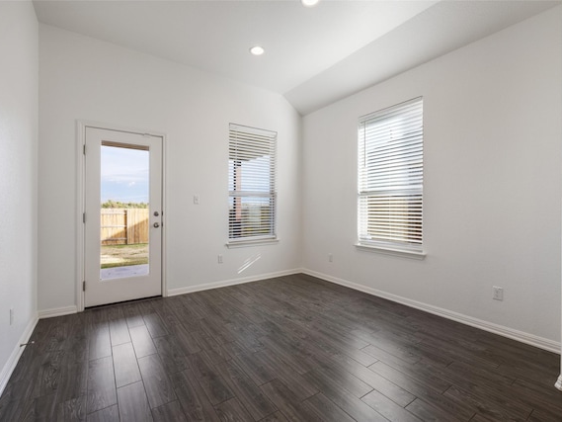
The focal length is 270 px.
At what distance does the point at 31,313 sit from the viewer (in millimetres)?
2506

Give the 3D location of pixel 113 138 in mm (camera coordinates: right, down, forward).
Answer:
(-2019, -864, 3133)

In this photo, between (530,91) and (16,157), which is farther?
(530,91)

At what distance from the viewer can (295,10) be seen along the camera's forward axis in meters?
2.65

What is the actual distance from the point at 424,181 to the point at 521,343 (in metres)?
1.75

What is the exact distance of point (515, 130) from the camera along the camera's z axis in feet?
8.34

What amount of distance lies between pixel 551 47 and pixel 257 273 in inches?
162

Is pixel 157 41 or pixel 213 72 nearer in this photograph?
pixel 157 41

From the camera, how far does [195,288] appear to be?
373cm

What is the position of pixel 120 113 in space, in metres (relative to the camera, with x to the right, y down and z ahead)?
(-1.96, -1.19, 3.18)

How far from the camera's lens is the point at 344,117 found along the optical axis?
4.19m

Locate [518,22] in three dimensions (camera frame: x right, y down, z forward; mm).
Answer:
(2136, -1705, 2512)

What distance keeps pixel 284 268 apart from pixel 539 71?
3.88m

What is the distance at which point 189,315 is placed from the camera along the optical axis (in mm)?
2889

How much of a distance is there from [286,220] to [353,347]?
2.71m

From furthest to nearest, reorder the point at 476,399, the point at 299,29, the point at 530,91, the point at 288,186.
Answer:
the point at 288,186
the point at 299,29
the point at 530,91
the point at 476,399

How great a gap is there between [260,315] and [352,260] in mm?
1734

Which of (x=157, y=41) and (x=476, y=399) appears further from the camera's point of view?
(x=157, y=41)

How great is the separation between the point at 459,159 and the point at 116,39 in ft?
13.5

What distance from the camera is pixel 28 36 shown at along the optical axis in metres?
2.37

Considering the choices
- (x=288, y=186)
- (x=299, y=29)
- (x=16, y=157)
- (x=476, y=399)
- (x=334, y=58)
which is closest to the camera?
(x=476, y=399)

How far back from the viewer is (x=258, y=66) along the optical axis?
3.71m

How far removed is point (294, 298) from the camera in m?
3.49
